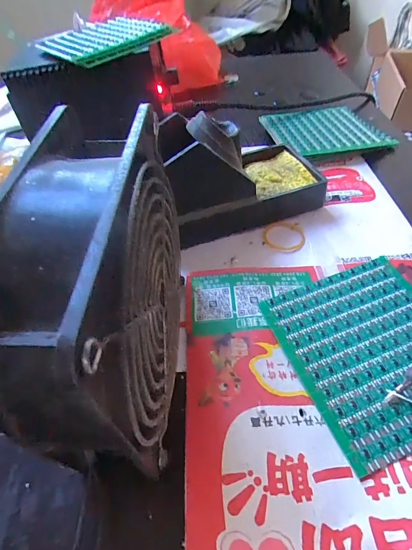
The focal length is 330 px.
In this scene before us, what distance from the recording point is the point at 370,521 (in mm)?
136

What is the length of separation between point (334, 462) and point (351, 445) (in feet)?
0.039

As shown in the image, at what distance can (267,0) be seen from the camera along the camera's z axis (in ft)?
3.913

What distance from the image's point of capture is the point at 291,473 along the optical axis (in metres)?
0.145

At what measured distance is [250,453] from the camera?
150mm

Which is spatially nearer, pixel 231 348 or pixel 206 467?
pixel 206 467

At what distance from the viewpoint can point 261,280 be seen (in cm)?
22.1

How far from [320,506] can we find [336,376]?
6.0 centimetres

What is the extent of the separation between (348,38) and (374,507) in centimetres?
176.1

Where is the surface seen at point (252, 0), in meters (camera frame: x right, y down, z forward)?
(0.173, -1.015, 1.205)

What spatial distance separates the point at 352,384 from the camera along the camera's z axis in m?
0.171

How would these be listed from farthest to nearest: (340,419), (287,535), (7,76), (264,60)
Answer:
(264,60) > (7,76) > (340,419) > (287,535)

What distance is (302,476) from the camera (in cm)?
14.5

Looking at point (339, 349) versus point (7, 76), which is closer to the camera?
point (339, 349)

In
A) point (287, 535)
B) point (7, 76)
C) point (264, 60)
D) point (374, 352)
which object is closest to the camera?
point (287, 535)

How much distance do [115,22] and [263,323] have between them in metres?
0.328

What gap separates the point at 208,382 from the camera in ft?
0.585

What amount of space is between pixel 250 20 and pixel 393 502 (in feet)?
4.743

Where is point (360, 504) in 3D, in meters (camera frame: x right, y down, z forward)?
(0.067, 0.098, 0.140)

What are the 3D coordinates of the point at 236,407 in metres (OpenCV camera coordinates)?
(0.016, 0.068, 0.166)

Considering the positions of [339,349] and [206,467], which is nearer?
[206,467]

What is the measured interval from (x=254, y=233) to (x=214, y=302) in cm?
7.7

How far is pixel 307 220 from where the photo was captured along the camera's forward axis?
26.6cm
